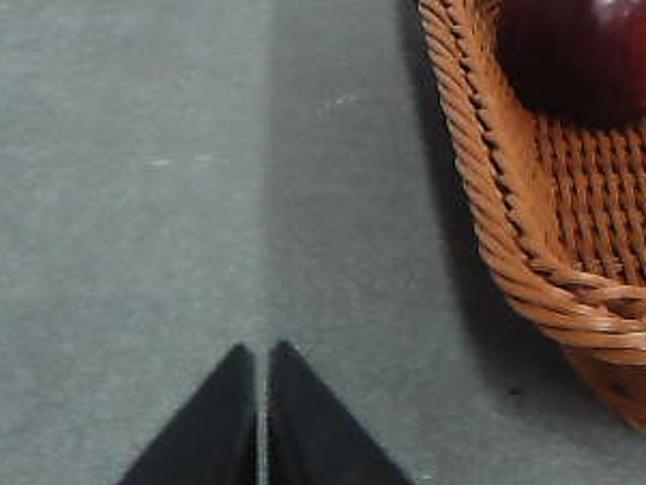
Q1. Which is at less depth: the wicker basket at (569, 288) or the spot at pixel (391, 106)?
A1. The wicker basket at (569, 288) is nearer.

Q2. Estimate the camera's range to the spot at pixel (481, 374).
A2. That's 27.9 centimetres.

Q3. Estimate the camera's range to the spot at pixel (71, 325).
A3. The depth is 29.9 centimetres.

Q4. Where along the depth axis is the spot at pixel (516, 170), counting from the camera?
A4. Roughly 25.7 centimetres.

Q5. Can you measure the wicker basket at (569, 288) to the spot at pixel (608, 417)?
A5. The distance is about 6.4 centimetres.

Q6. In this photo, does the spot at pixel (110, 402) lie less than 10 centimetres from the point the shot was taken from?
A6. Nope.

